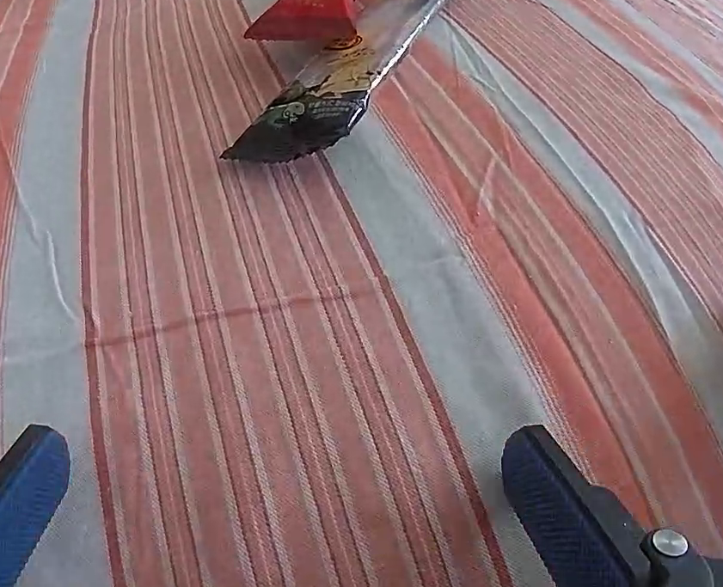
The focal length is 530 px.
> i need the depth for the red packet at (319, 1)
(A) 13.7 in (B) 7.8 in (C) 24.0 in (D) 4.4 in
B
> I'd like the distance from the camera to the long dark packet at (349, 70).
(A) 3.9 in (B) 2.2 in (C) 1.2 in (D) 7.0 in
D
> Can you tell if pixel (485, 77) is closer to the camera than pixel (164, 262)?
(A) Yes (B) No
B
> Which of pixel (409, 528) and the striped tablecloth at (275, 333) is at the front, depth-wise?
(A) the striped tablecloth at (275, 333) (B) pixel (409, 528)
B
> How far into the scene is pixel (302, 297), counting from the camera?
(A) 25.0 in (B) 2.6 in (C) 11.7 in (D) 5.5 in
D
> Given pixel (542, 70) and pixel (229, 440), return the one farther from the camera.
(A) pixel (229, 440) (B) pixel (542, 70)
B
